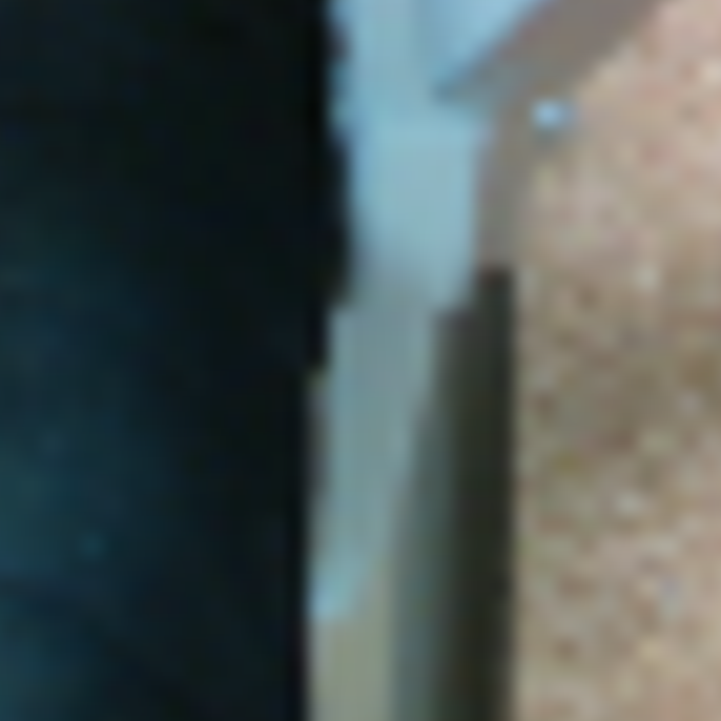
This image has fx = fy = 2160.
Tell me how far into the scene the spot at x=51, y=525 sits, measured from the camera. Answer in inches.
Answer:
around 5.1 in
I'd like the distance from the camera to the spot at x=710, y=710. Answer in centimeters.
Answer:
around 27.2 cm
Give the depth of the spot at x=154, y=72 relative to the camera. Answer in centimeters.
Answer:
around 15.0 cm
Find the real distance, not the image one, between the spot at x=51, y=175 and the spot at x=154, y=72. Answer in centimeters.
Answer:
around 1.2 cm
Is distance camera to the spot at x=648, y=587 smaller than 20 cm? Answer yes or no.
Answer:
no
